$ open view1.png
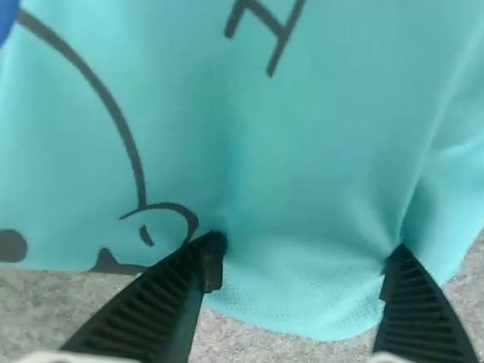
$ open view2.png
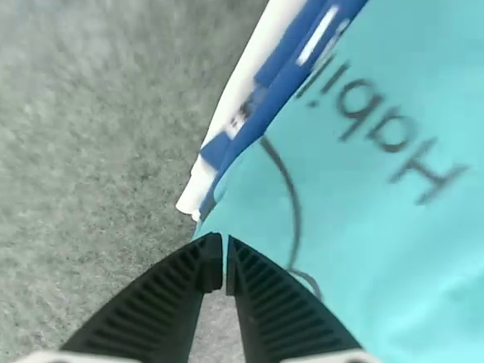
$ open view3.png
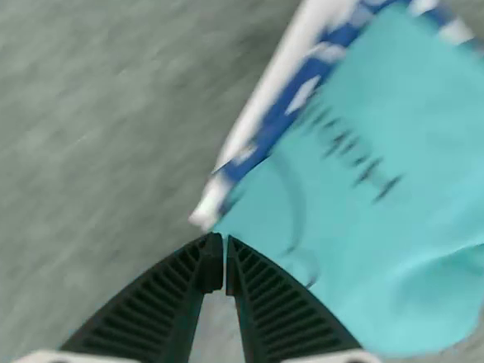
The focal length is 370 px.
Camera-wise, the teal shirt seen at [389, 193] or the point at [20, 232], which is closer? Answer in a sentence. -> The teal shirt seen at [389, 193] is closest.
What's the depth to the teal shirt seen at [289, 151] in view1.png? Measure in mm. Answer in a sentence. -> I'd say 113 mm.
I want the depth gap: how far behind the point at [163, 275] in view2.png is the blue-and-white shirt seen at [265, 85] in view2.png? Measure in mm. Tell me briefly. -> Estimated 33 mm.
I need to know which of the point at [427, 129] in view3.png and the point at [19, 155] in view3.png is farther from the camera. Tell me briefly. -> Looks like the point at [19, 155] in view3.png.
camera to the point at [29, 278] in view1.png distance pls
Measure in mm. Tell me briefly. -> Somewhere near 166 mm.
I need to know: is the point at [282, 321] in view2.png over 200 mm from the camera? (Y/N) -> N
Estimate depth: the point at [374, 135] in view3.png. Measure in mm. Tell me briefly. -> Estimated at 187 mm.
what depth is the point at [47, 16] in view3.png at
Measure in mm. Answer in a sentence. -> It's about 207 mm away.
